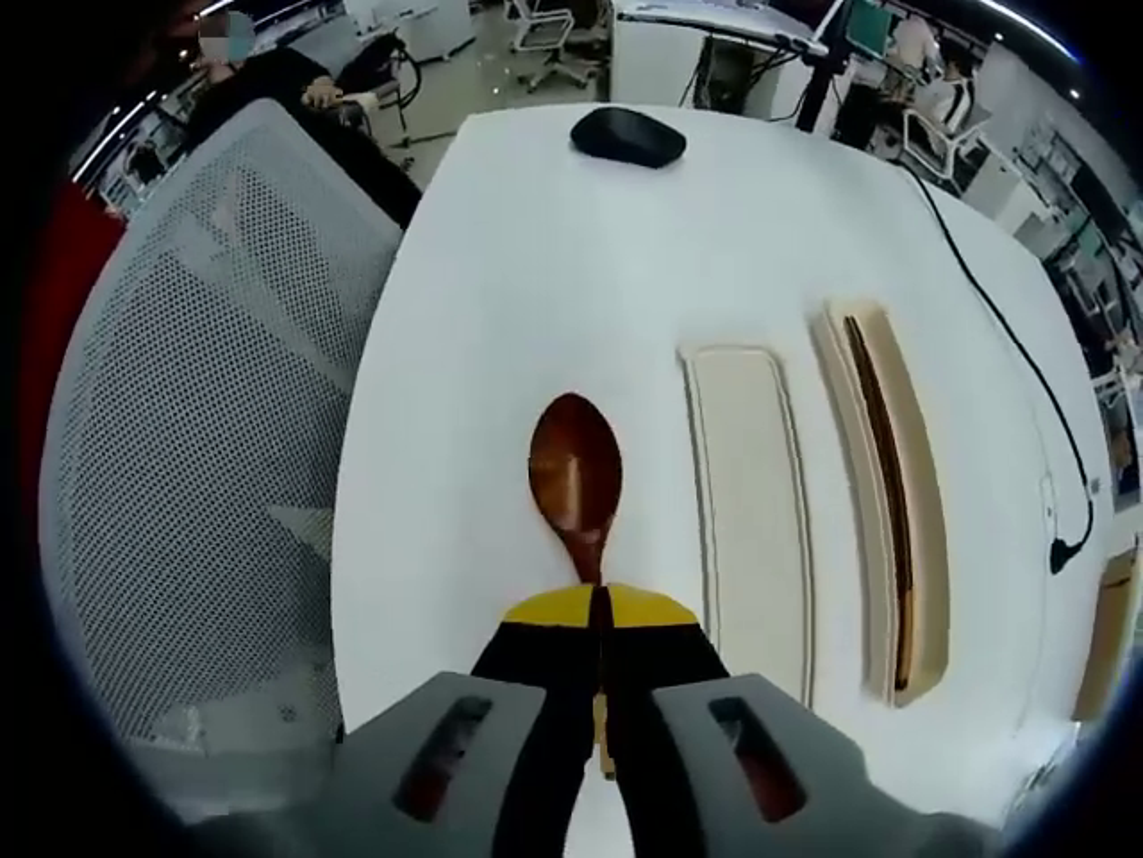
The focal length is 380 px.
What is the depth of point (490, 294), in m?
0.210
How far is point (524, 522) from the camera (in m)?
0.163
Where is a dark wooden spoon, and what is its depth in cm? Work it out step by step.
Position in the image: (574, 460)
Endpoints: (575, 395), (575, 569)
Apparent size = 569 - 395 = 174 px
True size: about 7.6 cm
Depth = focal length * true size / apparent size = 380 * 7.6 / 174 = 16.6 cm
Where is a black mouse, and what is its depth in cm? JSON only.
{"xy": [625, 134], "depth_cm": 24.7}
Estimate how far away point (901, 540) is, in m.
0.144
